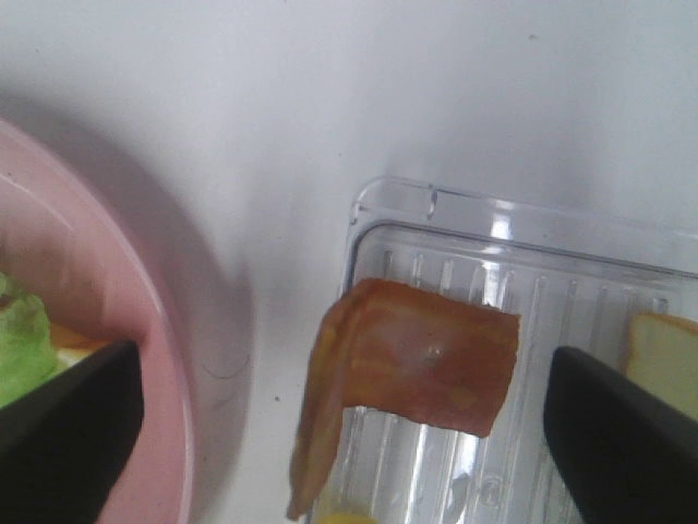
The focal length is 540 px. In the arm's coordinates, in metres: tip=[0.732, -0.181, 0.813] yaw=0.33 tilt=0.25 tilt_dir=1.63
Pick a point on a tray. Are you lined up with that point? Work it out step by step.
Tray: pixel (575, 272)
Where the gripper would land: (350, 384)
Gap right in the picture ≈ 0.082 m
Gap up in the picture ≈ 0.014 m
Picture right, in the arm's axes = (cos(yaw), sin(yaw)) = (cos(0.33), sin(0.33)) = (0.946, 0.324)
Picture up, in the arm's axes = (-sin(yaw), cos(yaw)) = (-0.324, 0.946)
Move = gap right × picture right + gap up × picture up = 0.082 × (0.946, 0.324) + 0.014 × (-0.324, 0.946) = (0.073, 0.040) m
New position = tip + move = (0.732, -0.181) + (0.073, 0.040) = (0.805, -0.141) m
Length of the move = √(0.073² + 0.040²) = 0.083 m
Lined up (within 0.02 m)? 0.083 ≥ 0.02, so no
